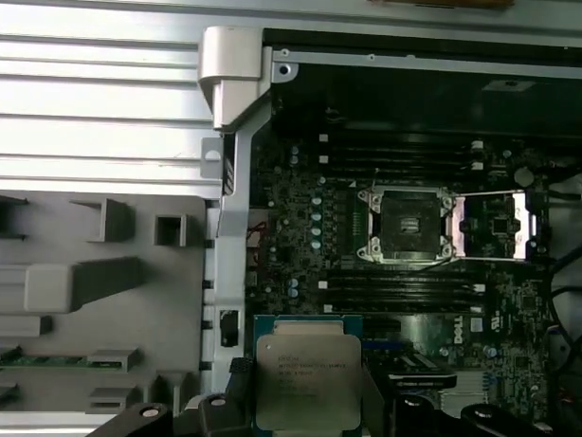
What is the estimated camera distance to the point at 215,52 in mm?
211

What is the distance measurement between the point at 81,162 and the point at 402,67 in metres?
0.312

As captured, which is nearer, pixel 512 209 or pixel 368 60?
pixel 368 60

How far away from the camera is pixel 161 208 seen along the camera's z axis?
0.365m

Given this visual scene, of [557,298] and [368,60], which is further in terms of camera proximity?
[557,298]

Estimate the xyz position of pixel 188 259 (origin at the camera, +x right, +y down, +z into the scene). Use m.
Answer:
(-0.100, 0.040, 0.363)

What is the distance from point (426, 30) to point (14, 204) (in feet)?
1.488

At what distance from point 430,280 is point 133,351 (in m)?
0.290

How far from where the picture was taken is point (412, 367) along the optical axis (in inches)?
11.77

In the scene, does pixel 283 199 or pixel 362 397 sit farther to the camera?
pixel 283 199

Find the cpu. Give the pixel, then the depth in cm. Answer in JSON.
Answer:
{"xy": [307, 376], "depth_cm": 14.9}

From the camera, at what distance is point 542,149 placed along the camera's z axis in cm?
38.0

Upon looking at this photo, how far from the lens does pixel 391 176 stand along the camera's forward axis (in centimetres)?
36.6

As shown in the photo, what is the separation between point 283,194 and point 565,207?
296 millimetres

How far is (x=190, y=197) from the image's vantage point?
36.8cm

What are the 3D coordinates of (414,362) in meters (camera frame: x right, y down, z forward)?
(0.102, 0.119, 0.309)

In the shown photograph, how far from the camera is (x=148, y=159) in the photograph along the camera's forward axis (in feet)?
1.224

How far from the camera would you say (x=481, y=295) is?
0.363 m
